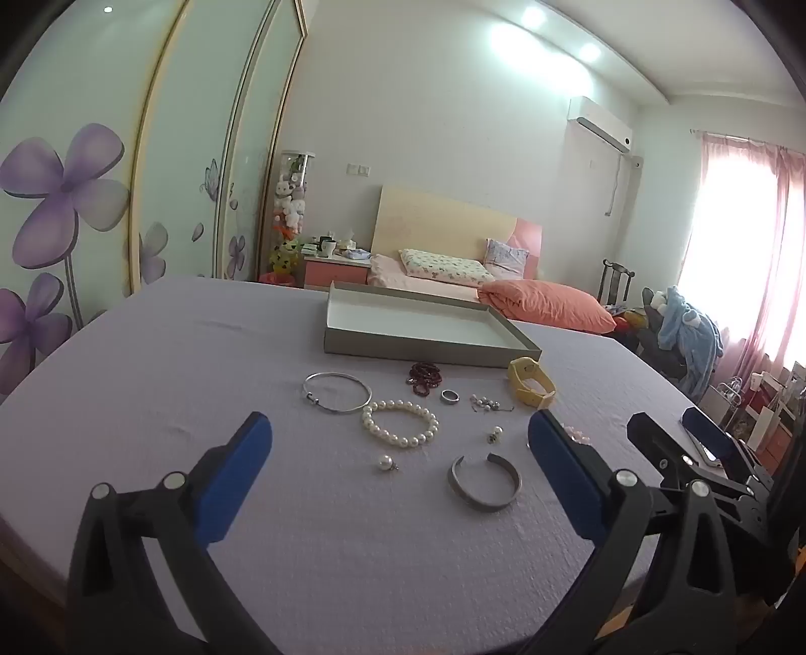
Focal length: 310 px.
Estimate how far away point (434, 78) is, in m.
1.900
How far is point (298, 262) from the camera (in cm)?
213.9
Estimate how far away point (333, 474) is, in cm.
22.1
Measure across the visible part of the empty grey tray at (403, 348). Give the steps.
Physical size ≈ 34.3 cm
Edges: (326, 316), (525, 335)
Size in pixels = √((525 - 326)² + (335 - 316)²) = 200 px
